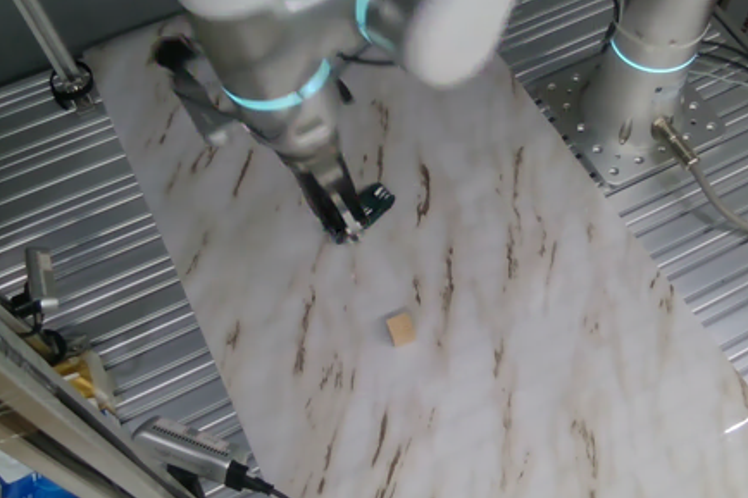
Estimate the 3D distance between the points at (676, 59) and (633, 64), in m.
0.057
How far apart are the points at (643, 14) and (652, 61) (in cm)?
7.6
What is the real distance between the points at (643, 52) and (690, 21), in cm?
7.6
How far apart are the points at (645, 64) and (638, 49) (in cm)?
2.7
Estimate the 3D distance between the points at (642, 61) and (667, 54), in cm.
3.6
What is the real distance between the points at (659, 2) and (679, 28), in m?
0.050
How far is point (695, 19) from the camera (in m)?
1.016
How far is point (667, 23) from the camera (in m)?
1.016
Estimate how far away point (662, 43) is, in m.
1.047
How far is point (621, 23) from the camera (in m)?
1.068
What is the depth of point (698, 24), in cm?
103.2
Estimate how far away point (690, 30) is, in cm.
103.1
